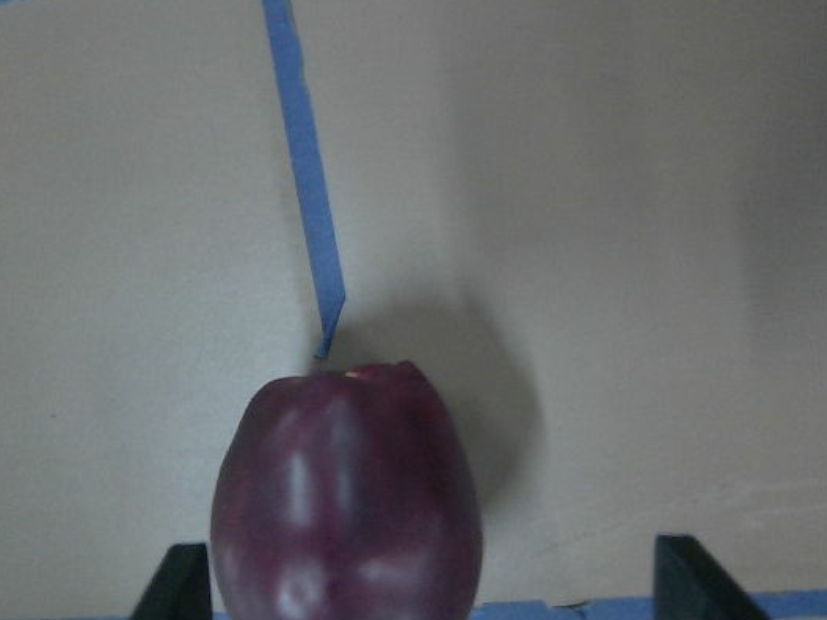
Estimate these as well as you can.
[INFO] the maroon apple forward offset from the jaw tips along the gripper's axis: 3 cm
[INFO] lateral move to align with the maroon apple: left: 2 cm
